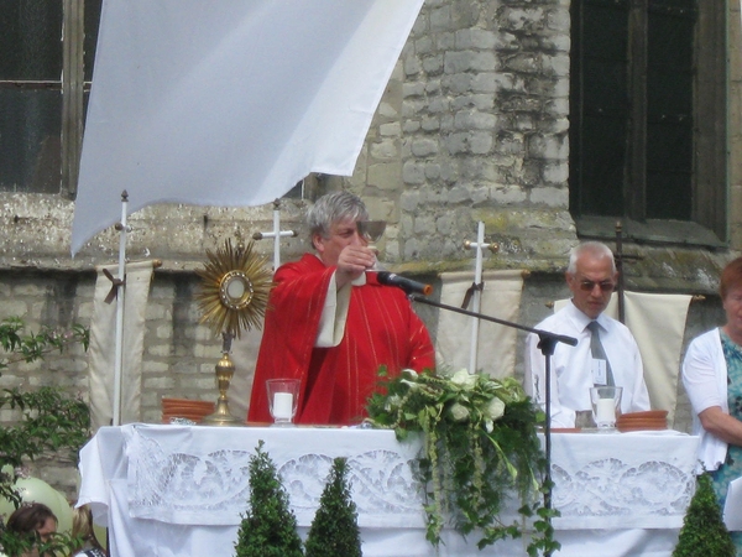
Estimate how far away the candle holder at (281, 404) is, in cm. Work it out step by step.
Opposite edges: (282, 378), (282, 424)
Actual size across the view ~ 14.9 cm
Size in pixels = 424 - 378 = 46 px
Focal length ~ 3450 px
Depth = focal length * actual size / size in pixels = 3450 * 14.9 / 46 = 1117.5 cm
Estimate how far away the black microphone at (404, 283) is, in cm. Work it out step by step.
Opposite edges: (376, 275), (430, 293)
Actual size across the view ~ 17.3 cm
Size in pixels = sqrt((430 - 376)**2 + (293 - 275)**2) = 57 px
Depth = focal length * actual size / size in pixels = 3450 * 17.3 / 57 = 1047.1 cm
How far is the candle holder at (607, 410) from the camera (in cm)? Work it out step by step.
Opposite edges: (605, 385), (605, 429)
Actual size across the view ~ 14.7 cm
Size in pixels = 429 - 385 = 44 px
Depth = focal length * actual size / size in pixels = 3450 * 14.7 / 44 = 1152.6 cm
